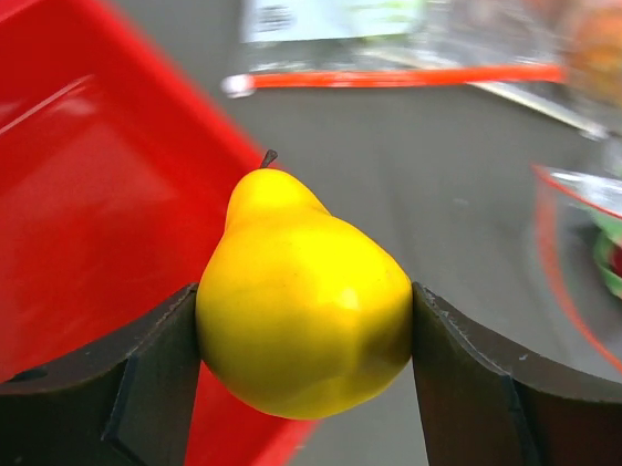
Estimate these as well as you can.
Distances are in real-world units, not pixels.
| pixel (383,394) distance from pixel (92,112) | 11.7 inches |
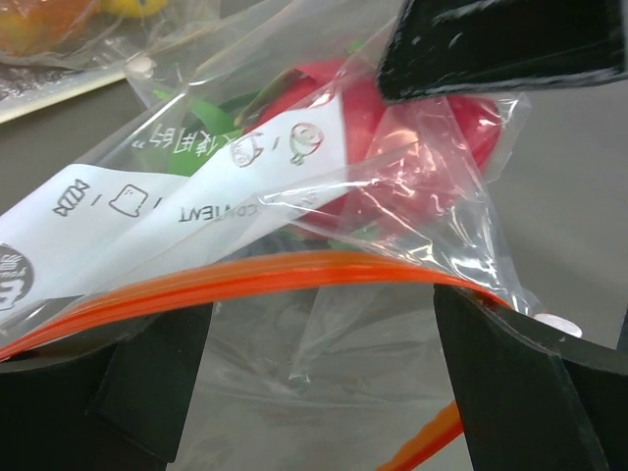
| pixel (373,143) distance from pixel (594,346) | 3.9 inches |
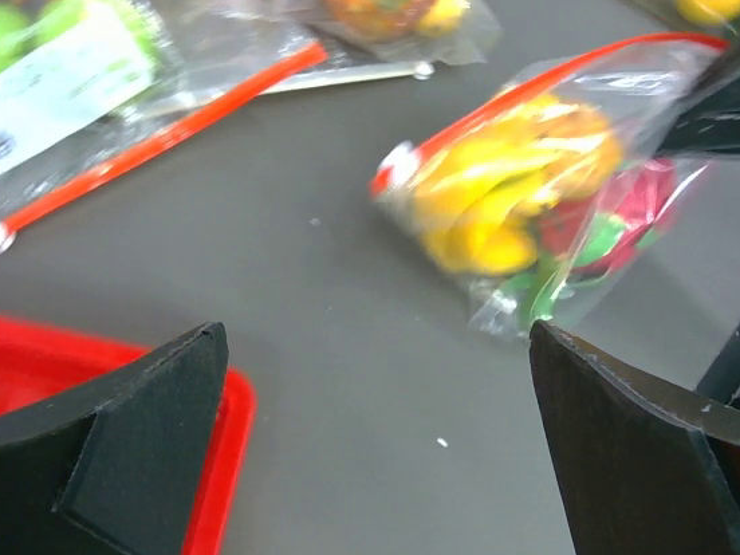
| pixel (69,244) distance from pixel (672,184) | 15.9 inches |
